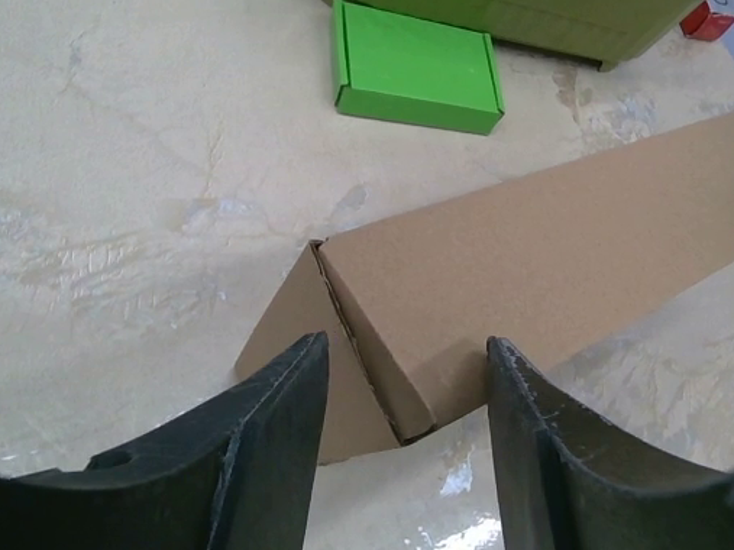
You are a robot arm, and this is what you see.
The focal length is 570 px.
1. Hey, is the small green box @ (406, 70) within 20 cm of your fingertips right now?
No.
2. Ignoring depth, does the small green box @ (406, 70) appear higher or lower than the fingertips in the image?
Higher.
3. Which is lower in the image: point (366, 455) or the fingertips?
Point (366, 455).
